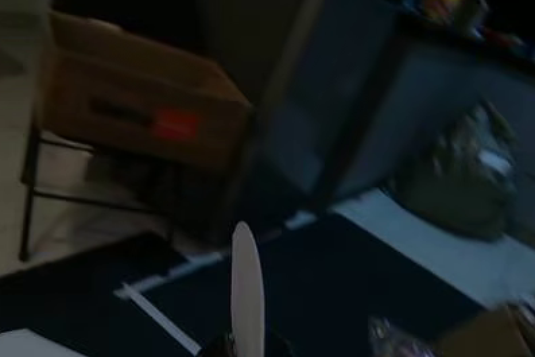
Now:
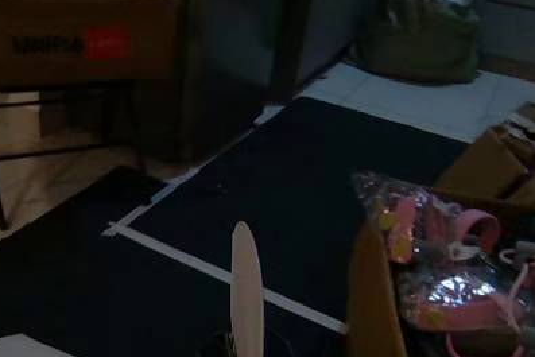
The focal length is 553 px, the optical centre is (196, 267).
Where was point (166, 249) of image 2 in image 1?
[170, 326]
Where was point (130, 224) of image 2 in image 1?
[142, 291]
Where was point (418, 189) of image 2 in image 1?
[427, 351]
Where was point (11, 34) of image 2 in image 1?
[92, 94]
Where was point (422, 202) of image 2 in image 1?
out of view
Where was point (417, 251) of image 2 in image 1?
out of view
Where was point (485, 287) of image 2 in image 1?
out of view
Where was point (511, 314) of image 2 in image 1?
out of view
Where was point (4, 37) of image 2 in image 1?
[85, 95]
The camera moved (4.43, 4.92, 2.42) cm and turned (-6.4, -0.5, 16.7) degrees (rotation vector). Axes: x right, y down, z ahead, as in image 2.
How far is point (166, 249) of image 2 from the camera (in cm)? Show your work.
Same point in image 1: (170, 326)
Lens distortion: small
With the camera's turn undone = (170, 326) rotated by (6.4, 0.5, -16.7) degrees = (184, 269)
Disparity in y = 269 - 249 = 20 px
Pixels from centre = 269 - 267 = 2 px
Depth = (focal length * move down - pixels from centre * move ahead) / disparity = (553 * 4.92 - 2 * 2.42) / 20 = (2720.76 - 4.84) / 20 = 2715.92 / 20 = 135.8 cm
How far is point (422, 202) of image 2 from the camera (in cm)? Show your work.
Same point in image 1: out of view, so can't triangulate
Estimated depth ≈ 85.7 cm
